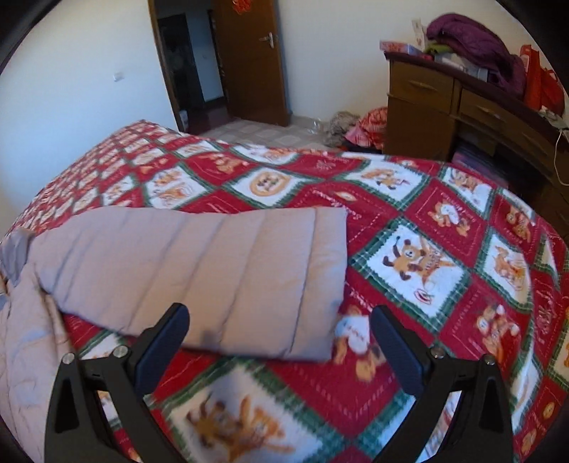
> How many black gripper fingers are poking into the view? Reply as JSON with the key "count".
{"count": 2}
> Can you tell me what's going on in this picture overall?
This is a bedroom seen from just above a bed with a red patterned cover, where a plain pale cloth is spread out. A brown door stands open at the back, and dark wooden furniture with things piled on top is to the right. Two black gripper fingers reach in from the bottom of the view.
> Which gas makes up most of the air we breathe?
Nitrogen
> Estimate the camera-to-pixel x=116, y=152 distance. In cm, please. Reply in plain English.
57 centimetres from the camera.
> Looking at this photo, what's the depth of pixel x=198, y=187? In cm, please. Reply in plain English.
31 centimetres from the camera.
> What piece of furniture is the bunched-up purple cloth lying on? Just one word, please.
Dresser
